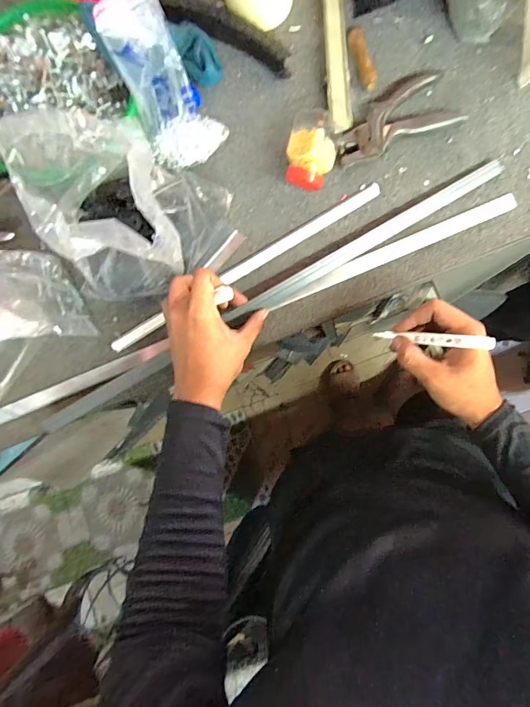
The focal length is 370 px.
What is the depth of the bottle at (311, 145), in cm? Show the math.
Opposite edges: (316, 109), (313, 191)
Actual span across the view ≈ 10.6 cm
Apparent span = √((316 − 313)² + (191 − 109)²) = 82 px
Depth = focal length × actual span ÷ apparent span = 370 × 10.6 ÷ 82 = 47.8 cm
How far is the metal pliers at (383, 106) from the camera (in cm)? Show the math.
Opposite edges: (340, 165), (463, 114)
Actual span across the view ≈ 17.3 cm
Apparent span = √((463 − 340)² + (165 − 114)²) = 133 px
Depth = focal length × actual span ÷ apparent span = 370 × 17.3 ÷ 133 = 48.1 cm
